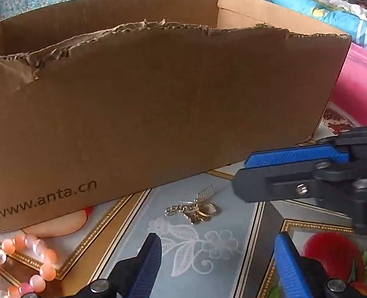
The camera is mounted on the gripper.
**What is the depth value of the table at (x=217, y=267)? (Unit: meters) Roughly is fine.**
0.13

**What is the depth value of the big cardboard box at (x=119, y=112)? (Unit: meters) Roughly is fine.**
0.13

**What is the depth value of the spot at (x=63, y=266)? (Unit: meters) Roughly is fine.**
0.13

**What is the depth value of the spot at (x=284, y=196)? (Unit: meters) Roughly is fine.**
0.11

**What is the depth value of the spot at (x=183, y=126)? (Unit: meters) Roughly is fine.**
0.15

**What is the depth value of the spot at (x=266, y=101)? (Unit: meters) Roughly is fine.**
0.17

